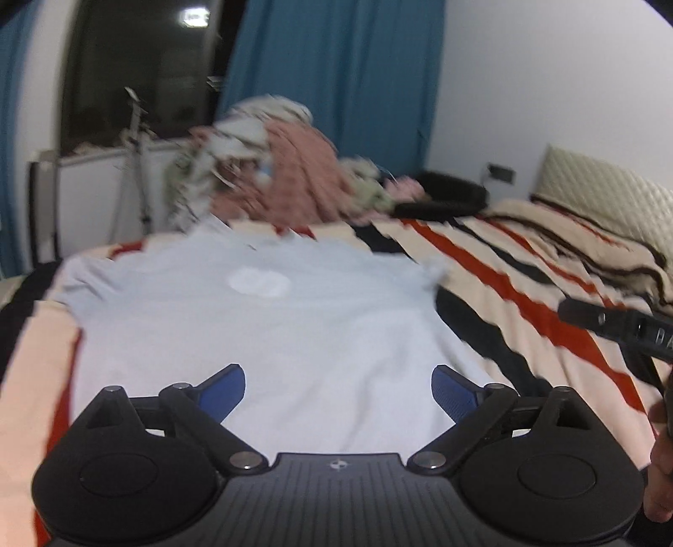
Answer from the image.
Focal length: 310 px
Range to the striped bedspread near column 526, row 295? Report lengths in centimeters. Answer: about 66.1cm
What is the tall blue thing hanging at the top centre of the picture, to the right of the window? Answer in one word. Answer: Curtain
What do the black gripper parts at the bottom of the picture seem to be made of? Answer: They seem to be made mostly of black plastic.
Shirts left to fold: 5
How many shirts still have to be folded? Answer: 5 shirts
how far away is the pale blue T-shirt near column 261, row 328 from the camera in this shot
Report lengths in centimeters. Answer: about 43.5cm
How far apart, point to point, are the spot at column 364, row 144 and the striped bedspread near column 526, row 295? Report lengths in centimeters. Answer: about 164.5cm
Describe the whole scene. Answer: A pale shirt is spread out on a bed with a cover striped in cream, black and rust red. Behind it is a heap of clothes in pink, grey and green, with a dark window and blue curtains beyond. A black gripper reaches in from the bottom of the view, and part of a hand shows at the right edge.
